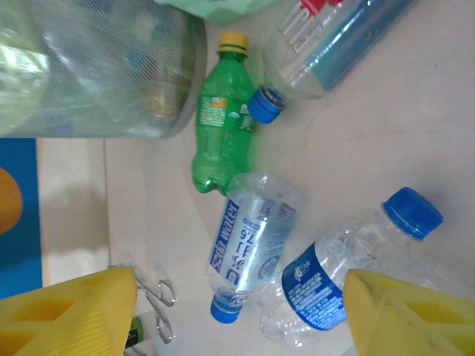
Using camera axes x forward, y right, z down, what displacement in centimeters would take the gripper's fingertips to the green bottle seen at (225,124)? (18.3, -1.2, -8.5)
